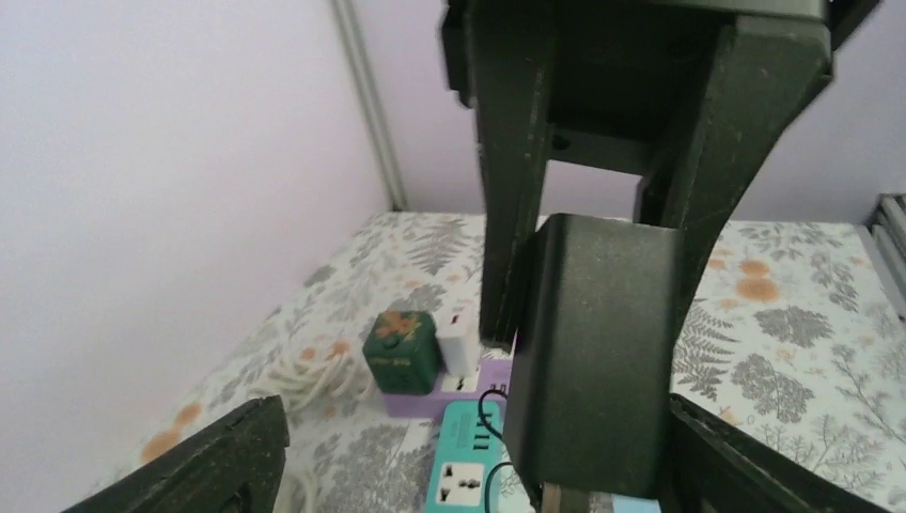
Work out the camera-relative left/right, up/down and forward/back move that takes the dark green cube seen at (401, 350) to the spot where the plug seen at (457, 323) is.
0.050 meters to the right, 0.020 meters up and 0.025 meters forward
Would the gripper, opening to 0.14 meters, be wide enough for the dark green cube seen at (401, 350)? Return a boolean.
True
